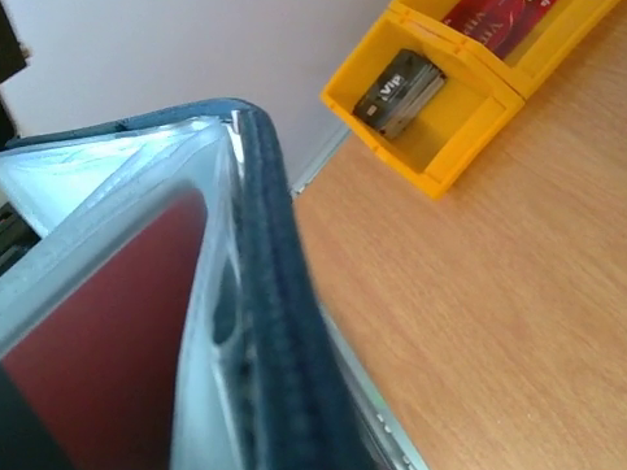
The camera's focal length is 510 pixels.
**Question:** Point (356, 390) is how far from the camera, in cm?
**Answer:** about 51.2 centimetres

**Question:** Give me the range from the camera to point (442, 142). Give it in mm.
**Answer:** about 539 millimetres

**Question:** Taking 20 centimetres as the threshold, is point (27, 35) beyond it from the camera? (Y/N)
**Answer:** Y

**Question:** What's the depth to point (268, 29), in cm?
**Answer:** about 57.7 centimetres

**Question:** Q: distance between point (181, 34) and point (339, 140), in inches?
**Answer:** about 9.4 inches

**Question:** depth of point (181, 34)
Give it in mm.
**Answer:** about 538 millimetres

